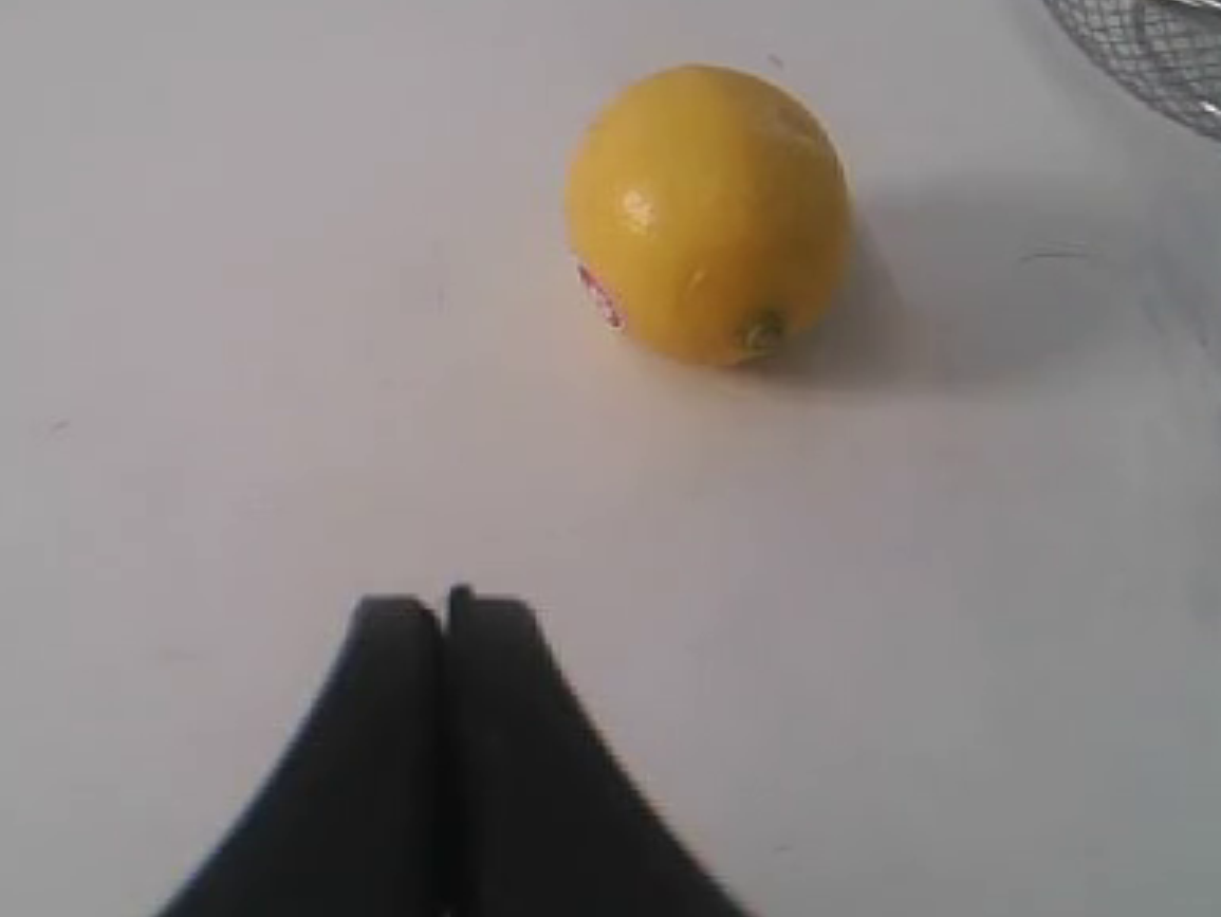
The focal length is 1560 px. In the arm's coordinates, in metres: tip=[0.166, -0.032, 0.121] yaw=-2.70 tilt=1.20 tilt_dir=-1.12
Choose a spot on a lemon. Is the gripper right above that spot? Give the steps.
Lemon: at (711, 223)
Going straight down, the gripper lands: below the image
Gap right in the image ≈ 0.049 m
Gap up in the image ≈ 0.156 m
Image right, in the arm's axes = (cos(yaw), sin(yaw)) = (cos(-2.70), sin(-2.70)) = (-0.904, -0.427)
Image up, in the arm's axes = (-sin(yaw), cos(yaw)) = (0.427, -0.904)
Move = gap right · image right + gap up · image up = 0.049 · (-0.904, -0.427) + 0.156 · (0.427, -0.904) = (0.022, -0.162) m
New position = tip + move = (0.166, -0.032) + (0.022, -0.162) = (0.188, -0.194) m
Length of the move = √(0.022² + (-0.162)²) = 0.163 m
Lined up (within 0.02 m)? 0.163 ≥ 0.02, so no
